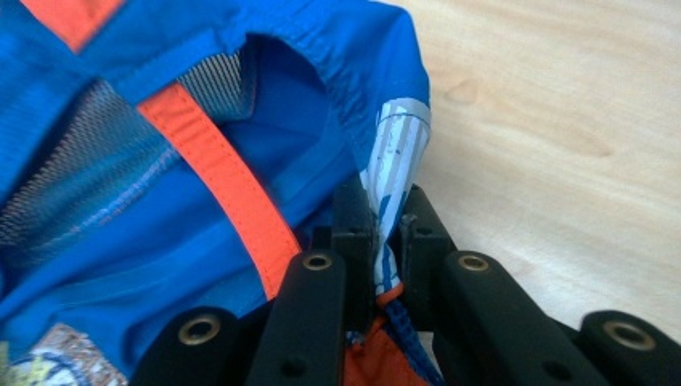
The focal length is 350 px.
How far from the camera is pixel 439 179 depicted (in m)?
0.129

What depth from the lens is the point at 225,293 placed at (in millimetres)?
95

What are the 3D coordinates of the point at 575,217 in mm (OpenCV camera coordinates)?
(82, 9, 121)

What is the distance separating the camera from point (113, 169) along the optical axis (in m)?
0.108

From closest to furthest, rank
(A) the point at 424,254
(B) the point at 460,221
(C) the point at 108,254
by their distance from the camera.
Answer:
(A) the point at 424,254 < (C) the point at 108,254 < (B) the point at 460,221

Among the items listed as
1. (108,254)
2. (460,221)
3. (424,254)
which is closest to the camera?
(424,254)

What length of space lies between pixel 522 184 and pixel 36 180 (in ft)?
0.519

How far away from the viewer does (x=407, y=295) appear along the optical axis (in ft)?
0.261

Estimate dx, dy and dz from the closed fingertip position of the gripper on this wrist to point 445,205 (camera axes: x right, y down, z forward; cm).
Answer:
(2.9, -0.2, 1.2)

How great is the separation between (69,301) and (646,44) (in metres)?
0.237

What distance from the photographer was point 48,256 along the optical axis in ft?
0.324

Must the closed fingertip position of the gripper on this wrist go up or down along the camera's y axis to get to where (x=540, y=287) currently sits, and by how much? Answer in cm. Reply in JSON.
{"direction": "down", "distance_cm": 2.4}

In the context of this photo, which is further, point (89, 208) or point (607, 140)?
point (607, 140)

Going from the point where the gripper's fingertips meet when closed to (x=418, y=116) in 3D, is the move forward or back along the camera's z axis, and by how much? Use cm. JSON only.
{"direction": "back", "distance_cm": 2.8}

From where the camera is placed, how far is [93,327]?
0.090 metres

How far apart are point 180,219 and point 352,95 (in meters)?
0.060

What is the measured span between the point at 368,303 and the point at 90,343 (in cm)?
7.3

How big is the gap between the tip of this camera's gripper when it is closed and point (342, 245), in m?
0.038

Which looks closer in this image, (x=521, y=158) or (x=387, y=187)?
(x=387, y=187)

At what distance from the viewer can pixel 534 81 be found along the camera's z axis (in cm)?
14.7

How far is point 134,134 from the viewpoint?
4.23 inches

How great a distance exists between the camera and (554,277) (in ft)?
0.368

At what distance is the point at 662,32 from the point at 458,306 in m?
0.181

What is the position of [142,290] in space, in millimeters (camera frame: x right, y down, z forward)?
(-54, 26, 94)

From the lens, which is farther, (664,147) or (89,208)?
(664,147)

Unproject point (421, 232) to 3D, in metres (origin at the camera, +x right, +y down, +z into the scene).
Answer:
(0.018, 0.009, 0.079)

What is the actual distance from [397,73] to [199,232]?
2.77 inches
